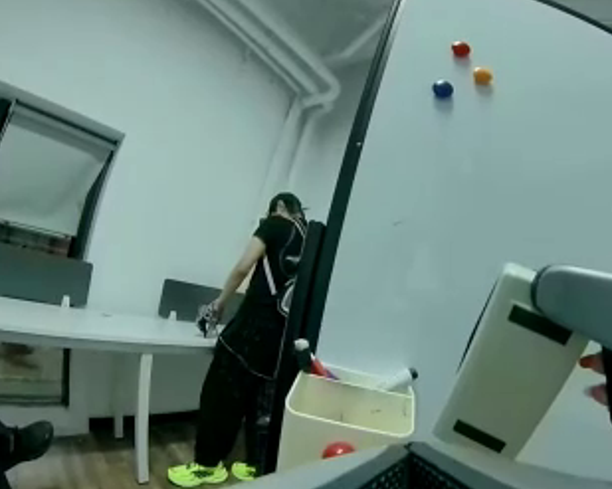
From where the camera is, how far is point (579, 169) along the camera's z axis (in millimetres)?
312

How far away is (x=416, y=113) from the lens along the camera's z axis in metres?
0.39

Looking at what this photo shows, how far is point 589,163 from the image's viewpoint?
1.017 feet

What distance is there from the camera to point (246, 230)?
246.5 centimetres

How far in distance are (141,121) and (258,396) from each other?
181.7 centimetres

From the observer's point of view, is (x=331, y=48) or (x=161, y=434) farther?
(x=331, y=48)

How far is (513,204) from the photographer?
324 mm

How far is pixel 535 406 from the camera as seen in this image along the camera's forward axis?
10.2 cm

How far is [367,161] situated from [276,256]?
1255mm

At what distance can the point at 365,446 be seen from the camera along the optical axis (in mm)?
214

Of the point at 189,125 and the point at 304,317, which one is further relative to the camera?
the point at 189,125

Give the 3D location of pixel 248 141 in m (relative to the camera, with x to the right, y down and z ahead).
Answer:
(-0.466, -0.812, 2.441)

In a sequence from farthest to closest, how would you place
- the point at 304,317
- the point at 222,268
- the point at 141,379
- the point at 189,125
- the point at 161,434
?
1. the point at 222,268
2. the point at 189,125
3. the point at 161,434
4. the point at 141,379
5. the point at 304,317

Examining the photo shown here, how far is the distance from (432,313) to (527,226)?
6.77 inches

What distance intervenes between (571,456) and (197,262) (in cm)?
226.2

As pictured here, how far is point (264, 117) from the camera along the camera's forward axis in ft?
8.27

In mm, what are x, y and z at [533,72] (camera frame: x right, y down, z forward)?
(331, -294, 362)

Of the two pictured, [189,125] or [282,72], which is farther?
[282,72]

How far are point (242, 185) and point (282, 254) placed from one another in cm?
104.7

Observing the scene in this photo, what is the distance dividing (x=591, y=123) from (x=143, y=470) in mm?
2073

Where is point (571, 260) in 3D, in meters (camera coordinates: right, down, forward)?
(0.337, 0.007, 0.288)

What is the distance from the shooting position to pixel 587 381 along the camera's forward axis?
243 millimetres

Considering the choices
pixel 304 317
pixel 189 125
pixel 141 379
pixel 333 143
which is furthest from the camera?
pixel 333 143
